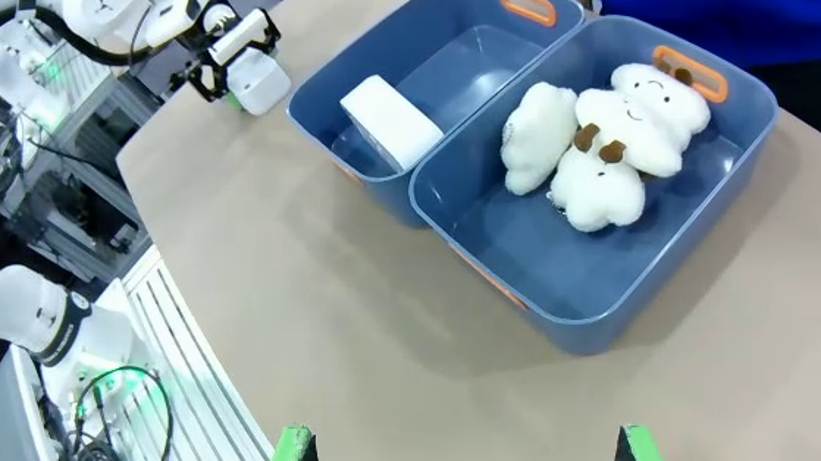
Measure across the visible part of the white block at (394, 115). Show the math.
Physical span ≈ 5.4 cm
Endpoints: (368, 142), (409, 101)
Span in pixels = √((409 − 368)² + (142 − 101)²) = 58 px
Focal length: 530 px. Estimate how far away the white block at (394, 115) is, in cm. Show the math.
Distance from the camera = focal length × physical span ÷ span in pixels = 530 × 5.4 ÷ 58 = 49.3 cm
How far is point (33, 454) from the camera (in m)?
0.711
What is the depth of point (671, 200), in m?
0.440
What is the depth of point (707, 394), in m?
0.377
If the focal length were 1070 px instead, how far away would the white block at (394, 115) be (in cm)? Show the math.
Distance from the camera = focal length × physical span ÷ span in pixels = 1070 × 5.4 ÷ 58 = 99.6 cm
